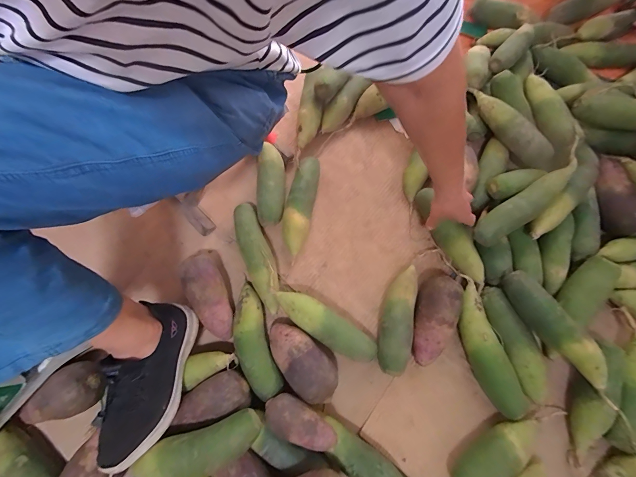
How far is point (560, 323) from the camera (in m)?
0.490
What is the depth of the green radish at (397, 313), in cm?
56.0
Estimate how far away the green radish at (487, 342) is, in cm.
54.9
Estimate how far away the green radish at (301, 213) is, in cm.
63.2
